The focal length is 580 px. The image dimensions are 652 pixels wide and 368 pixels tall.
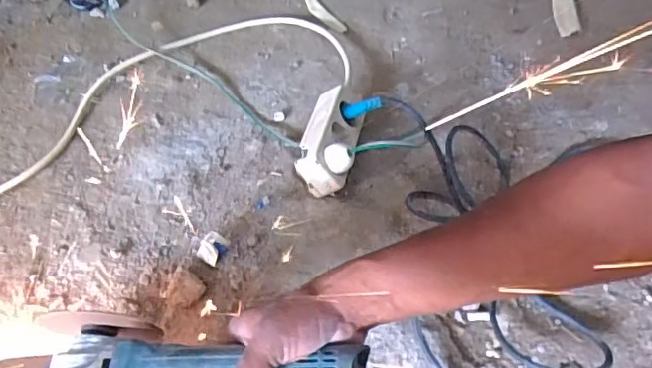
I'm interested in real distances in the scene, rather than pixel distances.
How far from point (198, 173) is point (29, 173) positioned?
21.3 cm

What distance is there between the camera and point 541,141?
750mm

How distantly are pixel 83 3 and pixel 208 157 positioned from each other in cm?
40.4

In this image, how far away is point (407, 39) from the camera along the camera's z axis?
911 millimetres

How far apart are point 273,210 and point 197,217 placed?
94mm

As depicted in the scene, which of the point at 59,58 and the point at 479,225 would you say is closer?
the point at 479,225

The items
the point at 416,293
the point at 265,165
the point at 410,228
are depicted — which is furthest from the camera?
the point at 265,165

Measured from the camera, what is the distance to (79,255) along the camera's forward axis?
66.8 cm

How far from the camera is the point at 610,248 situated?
37.0 centimetres

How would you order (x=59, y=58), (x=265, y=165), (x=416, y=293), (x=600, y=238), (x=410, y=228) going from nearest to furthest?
(x=600, y=238) < (x=416, y=293) < (x=410, y=228) < (x=265, y=165) < (x=59, y=58)

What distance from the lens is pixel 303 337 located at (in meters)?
0.400

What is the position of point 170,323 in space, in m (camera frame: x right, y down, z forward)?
(-0.166, 0.150, 0.622)

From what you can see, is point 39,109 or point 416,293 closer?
point 416,293

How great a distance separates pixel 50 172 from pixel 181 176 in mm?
167

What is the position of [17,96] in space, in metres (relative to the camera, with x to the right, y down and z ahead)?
(-0.439, -0.124, 0.827)

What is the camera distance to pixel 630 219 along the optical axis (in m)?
0.364

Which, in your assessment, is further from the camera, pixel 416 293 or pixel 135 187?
pixel 135 187

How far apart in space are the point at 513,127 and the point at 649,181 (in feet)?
1.392

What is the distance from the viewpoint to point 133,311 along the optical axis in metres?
0.630

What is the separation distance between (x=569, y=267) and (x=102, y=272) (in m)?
0.495

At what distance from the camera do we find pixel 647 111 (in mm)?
757

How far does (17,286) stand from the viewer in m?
0.641

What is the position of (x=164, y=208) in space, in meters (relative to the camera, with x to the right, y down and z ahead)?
(-0.196, 0.029, 0.703)
